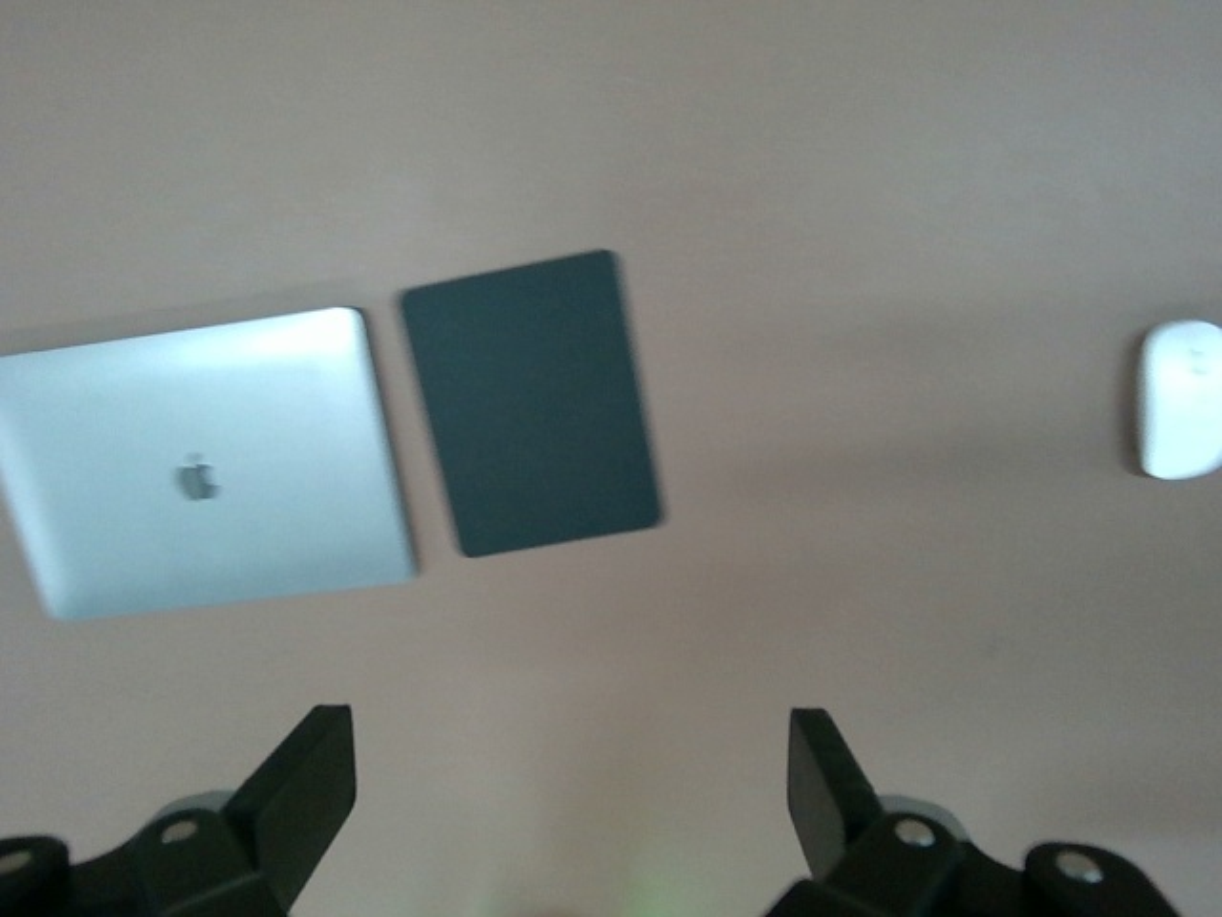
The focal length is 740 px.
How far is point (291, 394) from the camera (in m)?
0.544
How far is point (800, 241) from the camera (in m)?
0.516
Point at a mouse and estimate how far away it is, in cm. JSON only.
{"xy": [1180, 352], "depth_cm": 51.0}
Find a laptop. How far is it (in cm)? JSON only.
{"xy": [201, 467], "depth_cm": 56.0}
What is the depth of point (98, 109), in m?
0.508
